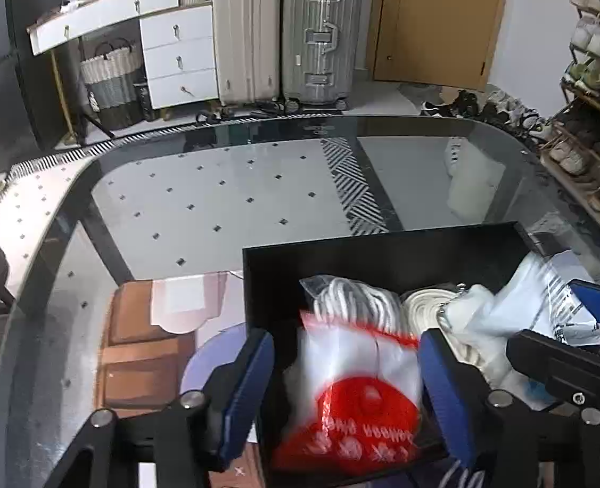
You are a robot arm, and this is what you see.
Is the beige suitcase at x=246, y=32 more distant from the camera than 1.6 m? Reply YES or NO.
NO
Estimate, in the real 3D scene, the distance from the beige suitcase at x=246, y=32 to the silver suitcase at x=322, y=35.
0.335 m
depth from camera for pixel x=440, y=169
0.407 m
How far is the silver suitcase at x=322, y=35 from where the picture was taken?
1.221 m
From the camera, how far is the woven basket at x=112, y=80?
1.277 m
So how far away from us is the black box at x=380, y=247 in this picture?
0.176 m
What is the distance between the camera and pixel x=546, y=30?
1.171 m
How far is pixel x=566, y=78 from where the picture was taken?
0.958 m
